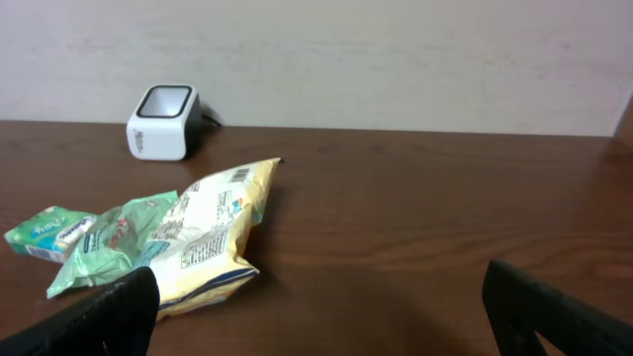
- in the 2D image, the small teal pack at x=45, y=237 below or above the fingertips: above
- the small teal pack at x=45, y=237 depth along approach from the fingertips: 18.1 cm
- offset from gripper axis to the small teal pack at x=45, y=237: 26.0 cm to the left / 11.0 cm down
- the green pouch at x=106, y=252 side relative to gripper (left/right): left
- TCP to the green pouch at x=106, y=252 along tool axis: 15.1 cm
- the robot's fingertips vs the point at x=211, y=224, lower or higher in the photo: lower
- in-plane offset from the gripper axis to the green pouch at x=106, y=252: 18.1 cm to the left / 10.4 cm down
